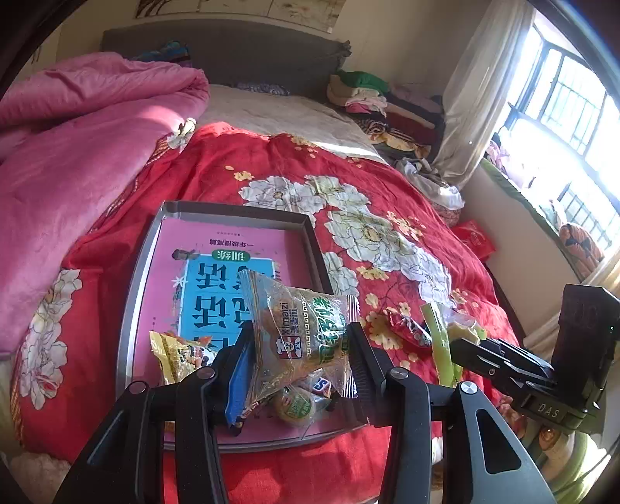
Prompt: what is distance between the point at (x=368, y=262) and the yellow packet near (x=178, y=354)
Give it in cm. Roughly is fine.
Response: 31

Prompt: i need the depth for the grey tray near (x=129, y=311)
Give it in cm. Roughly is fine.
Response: 19

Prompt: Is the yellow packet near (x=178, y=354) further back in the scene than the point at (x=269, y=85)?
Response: No.

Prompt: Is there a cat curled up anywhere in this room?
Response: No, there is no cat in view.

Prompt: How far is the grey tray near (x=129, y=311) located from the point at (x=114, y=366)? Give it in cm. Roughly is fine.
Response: 6

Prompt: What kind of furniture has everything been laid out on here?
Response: A bed

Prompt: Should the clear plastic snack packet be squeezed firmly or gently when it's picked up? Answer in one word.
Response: Gently

